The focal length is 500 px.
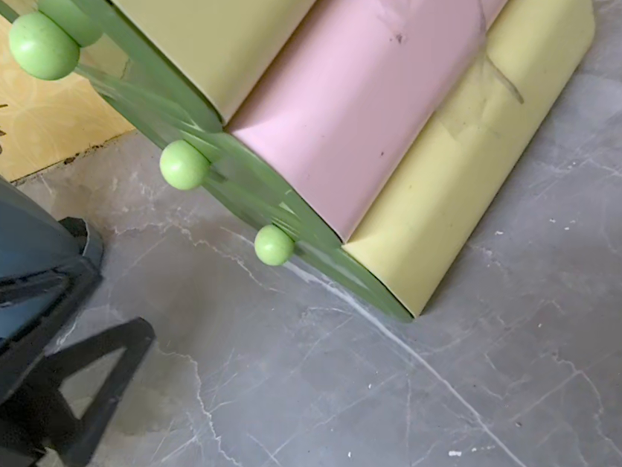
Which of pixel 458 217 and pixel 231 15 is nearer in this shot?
pixel 231 15

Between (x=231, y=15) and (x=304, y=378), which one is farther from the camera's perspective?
(x=304, y=378)

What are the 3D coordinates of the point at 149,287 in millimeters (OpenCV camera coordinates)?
(-135, 44, 440)

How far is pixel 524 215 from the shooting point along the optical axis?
0.897ft

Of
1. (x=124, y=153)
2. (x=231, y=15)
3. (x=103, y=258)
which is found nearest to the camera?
(x=231, y=15)

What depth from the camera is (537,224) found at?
0.266 metres

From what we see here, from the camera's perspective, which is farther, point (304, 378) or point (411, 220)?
point (304, 378)

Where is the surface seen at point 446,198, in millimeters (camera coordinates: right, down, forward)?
(69, -16, 247)

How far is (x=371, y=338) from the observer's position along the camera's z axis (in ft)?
0.949

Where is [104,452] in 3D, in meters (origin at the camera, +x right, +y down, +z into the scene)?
(-0.145, 0.146, 0.366)

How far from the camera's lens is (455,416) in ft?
0.786

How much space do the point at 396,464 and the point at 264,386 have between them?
0.336 feet

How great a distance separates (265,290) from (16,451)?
16.9cm

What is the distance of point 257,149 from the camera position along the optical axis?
7.34 inches

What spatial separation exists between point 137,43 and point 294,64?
0.059m

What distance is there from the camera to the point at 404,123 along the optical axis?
0.712 feet

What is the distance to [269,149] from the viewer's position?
0.614 ft

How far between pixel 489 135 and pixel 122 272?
35.4 centimetres

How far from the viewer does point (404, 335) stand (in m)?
0.278

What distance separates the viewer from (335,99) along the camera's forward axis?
19.5cm

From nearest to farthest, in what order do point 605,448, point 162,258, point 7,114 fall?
point 605,448
point 162,258
point 7,114

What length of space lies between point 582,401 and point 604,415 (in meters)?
0.010

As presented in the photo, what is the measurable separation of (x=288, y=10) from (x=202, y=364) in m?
0.250
